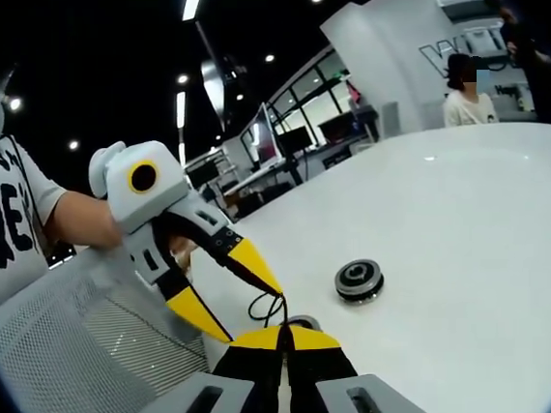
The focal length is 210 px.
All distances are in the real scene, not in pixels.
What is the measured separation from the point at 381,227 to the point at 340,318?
5.62 inches

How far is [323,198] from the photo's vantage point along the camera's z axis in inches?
18.09

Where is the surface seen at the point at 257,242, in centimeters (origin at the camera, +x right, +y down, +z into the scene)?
(-3.5, 6.9, 38.9)

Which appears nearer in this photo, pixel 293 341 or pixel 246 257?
pixel 293 341

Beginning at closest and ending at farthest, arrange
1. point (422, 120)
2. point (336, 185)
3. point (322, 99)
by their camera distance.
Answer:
point (336, 185)
point (422, 120)
point (322, 99)

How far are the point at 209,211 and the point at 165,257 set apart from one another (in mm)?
56

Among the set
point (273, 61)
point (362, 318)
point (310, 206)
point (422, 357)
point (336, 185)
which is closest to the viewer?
point (422, 357)

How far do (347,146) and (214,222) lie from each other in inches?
87.27

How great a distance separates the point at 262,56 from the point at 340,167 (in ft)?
9.81

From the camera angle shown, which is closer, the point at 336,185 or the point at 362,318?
the point at 362,318

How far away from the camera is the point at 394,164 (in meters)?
0.46

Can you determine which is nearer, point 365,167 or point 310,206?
point 310,206

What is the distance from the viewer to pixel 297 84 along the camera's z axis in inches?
137.99

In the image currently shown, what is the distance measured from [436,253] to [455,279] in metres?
0.04

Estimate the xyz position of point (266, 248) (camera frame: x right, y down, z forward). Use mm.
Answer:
(-16, 72, 347)

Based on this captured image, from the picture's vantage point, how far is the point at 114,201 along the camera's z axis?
0.12 m

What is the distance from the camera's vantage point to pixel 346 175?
1.872 ft

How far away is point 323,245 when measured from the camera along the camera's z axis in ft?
0.88

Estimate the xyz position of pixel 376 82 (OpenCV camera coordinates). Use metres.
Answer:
(1.116, -1.447, 1.817)

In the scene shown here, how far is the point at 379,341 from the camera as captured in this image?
105mm

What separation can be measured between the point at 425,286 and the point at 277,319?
13.8 centimetres

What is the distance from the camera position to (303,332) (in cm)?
8.9

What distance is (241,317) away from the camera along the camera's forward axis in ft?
0.65
